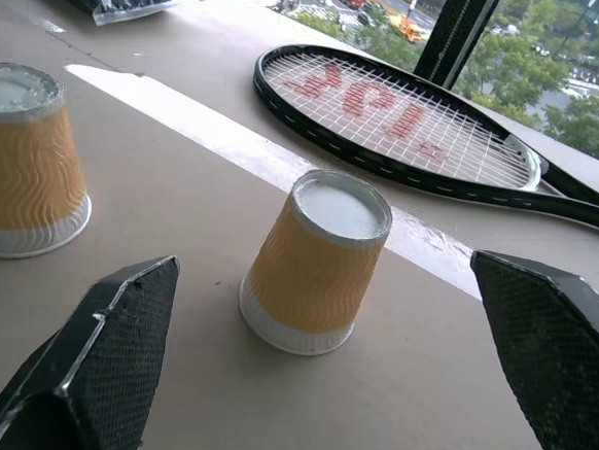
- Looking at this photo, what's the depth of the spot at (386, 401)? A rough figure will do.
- 21 centimeters
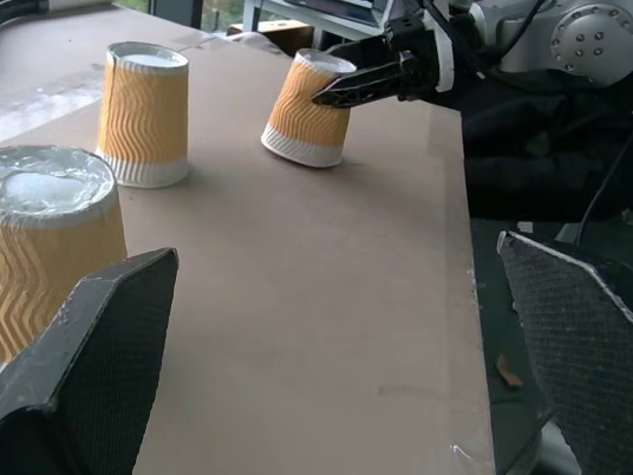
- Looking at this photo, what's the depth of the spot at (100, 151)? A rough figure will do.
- 31 centimeters
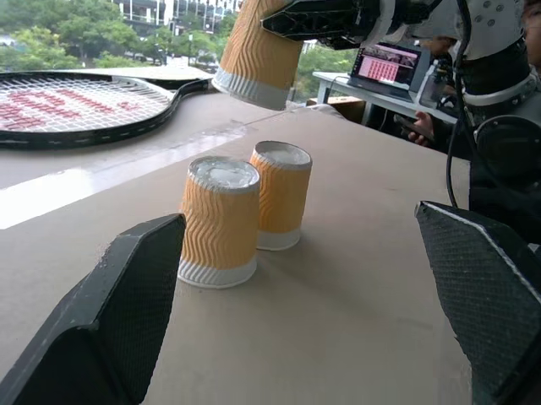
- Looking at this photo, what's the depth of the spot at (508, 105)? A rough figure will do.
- 32 centimeters
